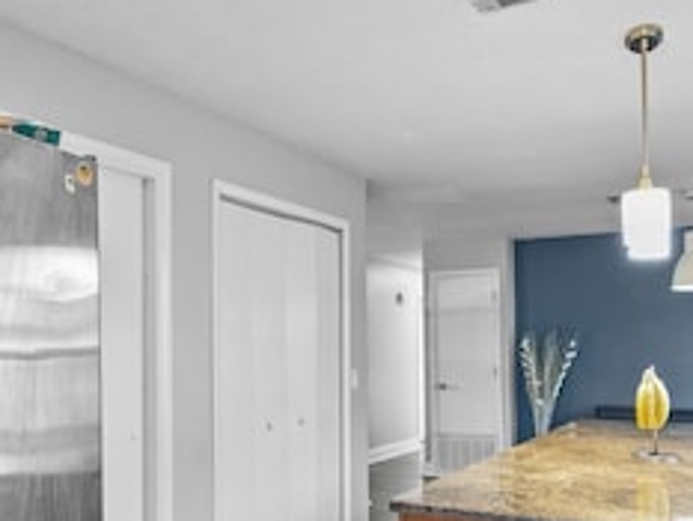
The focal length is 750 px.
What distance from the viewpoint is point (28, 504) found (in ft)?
5.07

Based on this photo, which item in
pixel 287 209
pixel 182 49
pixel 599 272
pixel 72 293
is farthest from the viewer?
pixel 599 272

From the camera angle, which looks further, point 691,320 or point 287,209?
point 691,320

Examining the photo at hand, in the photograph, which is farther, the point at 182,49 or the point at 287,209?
the point at 287,209

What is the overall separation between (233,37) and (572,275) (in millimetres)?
5352

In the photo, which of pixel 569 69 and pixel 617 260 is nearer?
pixel 569 69

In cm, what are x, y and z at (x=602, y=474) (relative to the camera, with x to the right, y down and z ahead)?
(80, 68, 229)

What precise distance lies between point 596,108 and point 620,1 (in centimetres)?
115

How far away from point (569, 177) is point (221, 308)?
2.71 m

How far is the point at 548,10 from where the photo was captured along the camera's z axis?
265 centimetres

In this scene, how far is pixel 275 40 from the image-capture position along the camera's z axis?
113 inches

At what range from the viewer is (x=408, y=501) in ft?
6.14

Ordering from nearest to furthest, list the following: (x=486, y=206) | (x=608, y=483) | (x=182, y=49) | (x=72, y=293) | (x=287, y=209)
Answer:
(x=72, y=293), (x=608, y=483), (x=182, y=49), (x=287, y=209), (x=486, y=206)

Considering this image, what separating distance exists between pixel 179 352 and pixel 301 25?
145 centimetres

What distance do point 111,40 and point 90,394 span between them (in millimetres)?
1568

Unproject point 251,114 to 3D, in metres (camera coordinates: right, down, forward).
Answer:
(-0.45, -0.66, 3.68)

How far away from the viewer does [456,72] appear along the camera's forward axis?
3.21 m

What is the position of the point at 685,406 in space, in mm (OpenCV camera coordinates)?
(3083, 1363, 6707)

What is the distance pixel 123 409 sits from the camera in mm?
3034

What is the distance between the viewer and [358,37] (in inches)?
112

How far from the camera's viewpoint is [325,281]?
14.7ft

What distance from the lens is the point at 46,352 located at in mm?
1627

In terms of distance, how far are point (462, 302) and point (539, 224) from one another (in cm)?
138
